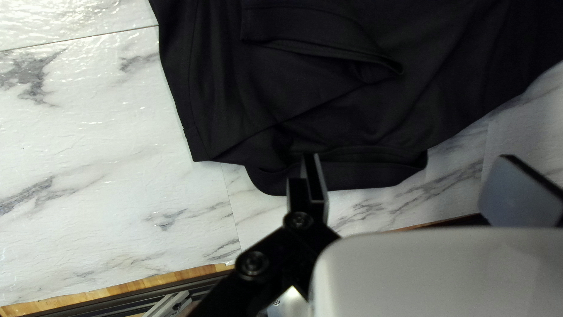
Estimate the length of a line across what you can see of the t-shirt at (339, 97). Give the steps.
Actual size ~ 35.1 cm
Endpoints: (173, 97), (512, 97)
Size in pixels = 512 - 173 = 339 px
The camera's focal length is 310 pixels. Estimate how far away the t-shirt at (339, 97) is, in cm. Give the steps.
Depth = focal length * actual size / size in pixels = 310 * 35.1 / 339 = 32.1 cm
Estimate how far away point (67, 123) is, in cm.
29.6
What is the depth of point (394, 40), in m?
0.300
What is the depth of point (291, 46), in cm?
28.0
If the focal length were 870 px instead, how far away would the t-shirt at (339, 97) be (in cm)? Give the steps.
Depth = focal length * actual size / size in pixels = 870 * 35.1 / 339 = 90.1 cm
